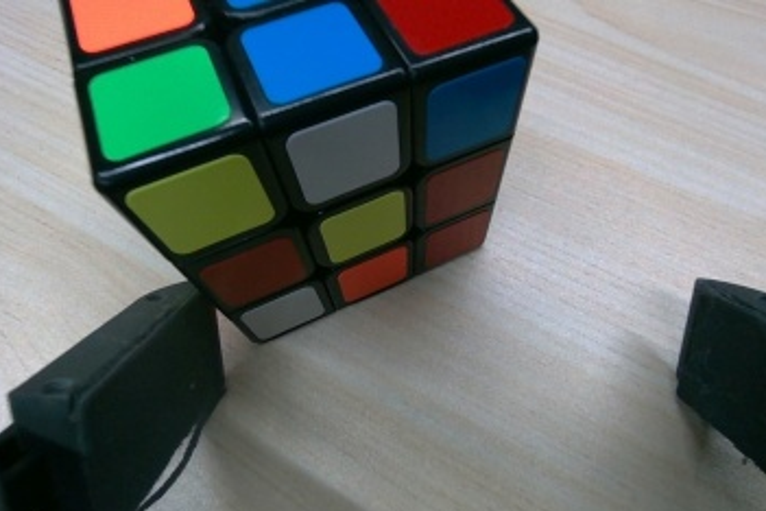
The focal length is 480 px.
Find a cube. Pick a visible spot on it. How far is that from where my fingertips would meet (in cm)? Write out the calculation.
Where the fingertips would meet: pixel (442, 289), depth ~ 11.2 cm
Cube: pixel (304, 140), depth ~ 5.3 cm
Forward = object depth - fingertip depth = 5.3 - 11.2 = -5.9 cm
Right of the fingertips ~ -2.0 cm
Down from the fingertips ~ -2.0 cm
Total distance = sqrt(forward**2 + right**2 + down**2) = sqrt((-5.9)**2 + (-2.0)**2 + (-2.0)**2) = 6.5 cm
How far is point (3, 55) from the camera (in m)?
0.143
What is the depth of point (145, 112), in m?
0.049
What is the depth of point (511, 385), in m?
0.098
